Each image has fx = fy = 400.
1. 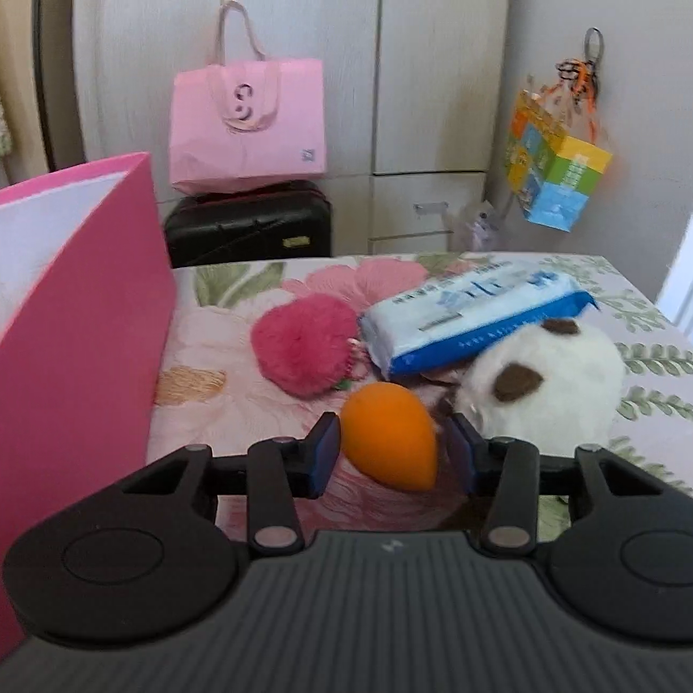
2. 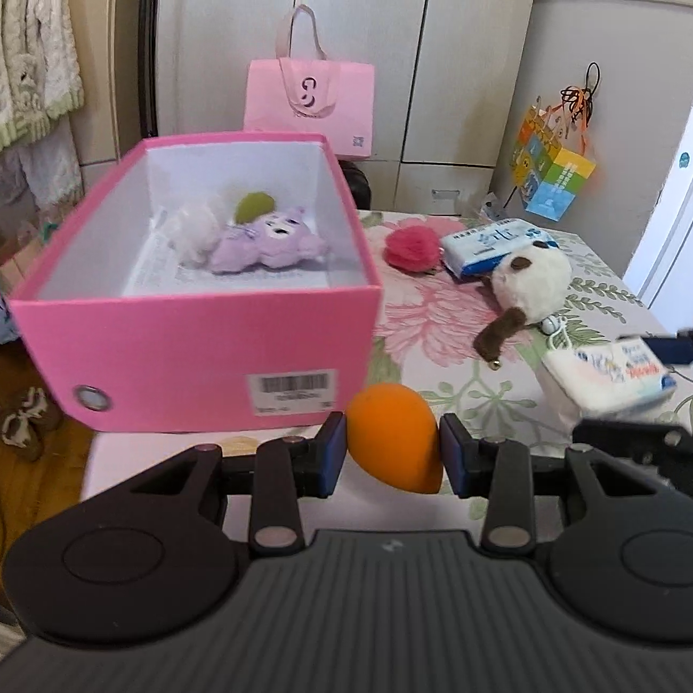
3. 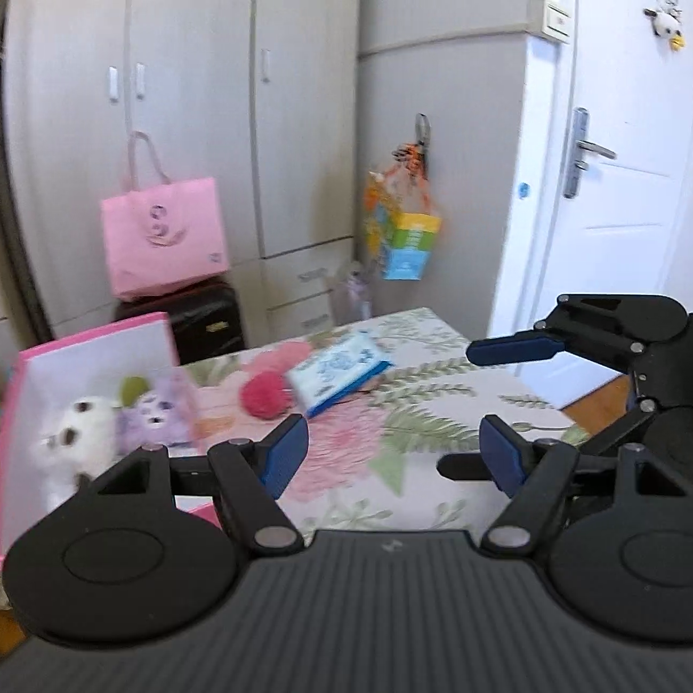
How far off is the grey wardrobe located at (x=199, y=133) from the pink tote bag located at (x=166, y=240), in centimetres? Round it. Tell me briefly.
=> Estimated: 31 cm.
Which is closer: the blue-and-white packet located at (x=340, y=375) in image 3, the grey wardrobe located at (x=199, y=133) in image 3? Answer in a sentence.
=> The blue-and-white packet is closer to the camera.
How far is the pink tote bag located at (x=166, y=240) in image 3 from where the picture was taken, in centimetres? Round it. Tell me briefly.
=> Estimated at 86 cm.
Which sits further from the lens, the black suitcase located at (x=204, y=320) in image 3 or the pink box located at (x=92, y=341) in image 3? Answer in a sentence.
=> That's the black suitcase.
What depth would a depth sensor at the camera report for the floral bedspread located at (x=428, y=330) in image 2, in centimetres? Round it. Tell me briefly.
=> Somewhere near 34 cm.
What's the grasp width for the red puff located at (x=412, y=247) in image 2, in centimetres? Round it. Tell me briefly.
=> Just about 5 cm.
